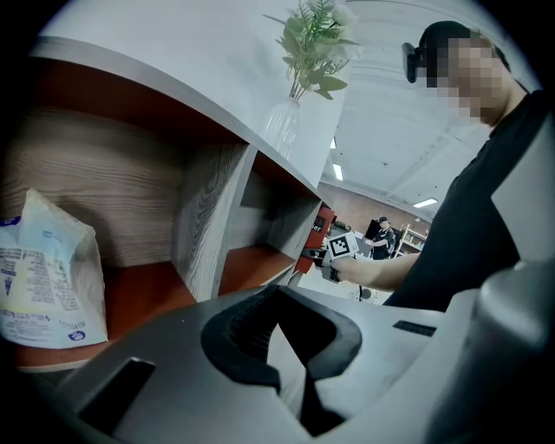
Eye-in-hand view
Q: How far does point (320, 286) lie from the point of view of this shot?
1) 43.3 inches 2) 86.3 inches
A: 2
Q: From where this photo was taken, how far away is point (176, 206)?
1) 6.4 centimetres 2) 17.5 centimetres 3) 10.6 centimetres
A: 2
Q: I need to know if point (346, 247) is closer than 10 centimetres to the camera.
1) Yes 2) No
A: 2
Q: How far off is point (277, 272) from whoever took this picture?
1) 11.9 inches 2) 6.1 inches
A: 1
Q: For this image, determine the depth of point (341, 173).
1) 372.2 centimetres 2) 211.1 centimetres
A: 1
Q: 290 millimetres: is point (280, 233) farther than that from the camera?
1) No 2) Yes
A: 2
